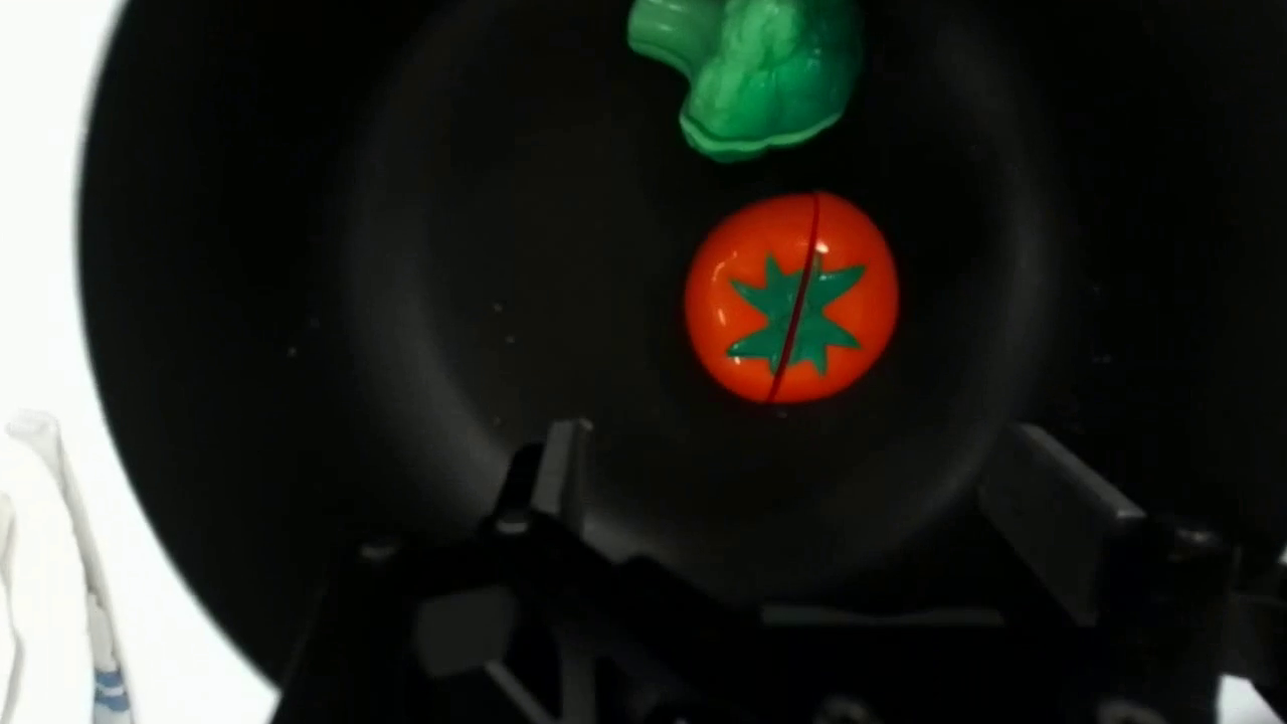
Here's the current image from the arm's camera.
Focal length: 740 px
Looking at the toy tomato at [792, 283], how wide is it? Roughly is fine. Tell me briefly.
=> Approximately 6 cm.
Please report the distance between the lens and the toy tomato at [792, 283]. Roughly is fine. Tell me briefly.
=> Roughly 19 cm.
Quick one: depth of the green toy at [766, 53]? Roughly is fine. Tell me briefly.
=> Approximately 17 cm.
